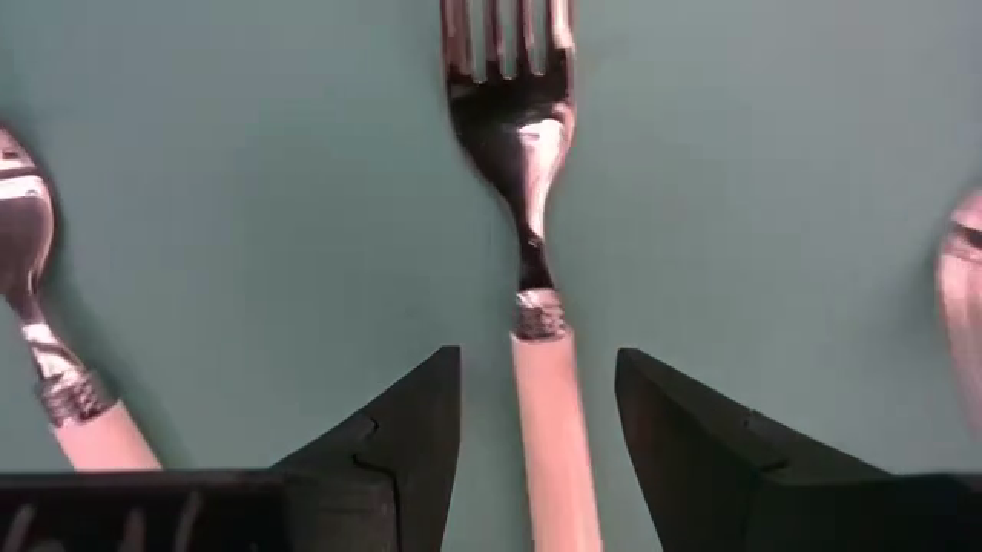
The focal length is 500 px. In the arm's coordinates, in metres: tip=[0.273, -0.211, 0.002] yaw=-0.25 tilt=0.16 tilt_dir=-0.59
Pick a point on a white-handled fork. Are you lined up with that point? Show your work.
White-handled fork: pixel (540, 308)
Going straight down, the gripper lands at: (541, 367)
Error right in the image ≈ 0.000 m
Error up in the image ≈ 0.012 m
Image right, in the arm's axes = (cos(yaw), sin(yaw)) = (cos(-0.25), sin(-0.25)) = (0.969, -0.247)
Image up, in the arm's axes = (-sin(yaw), cos(yaw)) = (0.247, 0.969)
Move = error right × image right + error up × image up = 0.000 × (0.969, -0.247) + 0.012 × (0.247, 0.969) = (0.003, 0.012) m
Target = tip + move = (0.273, -0.211) + (0.003, 0.012) = (0.276, -0.199) m
Length of the move = √(0.003² + 0.012²) = 0.012 m
Lined up (within 0.02 m)? 0.012 < 0.02, so yes
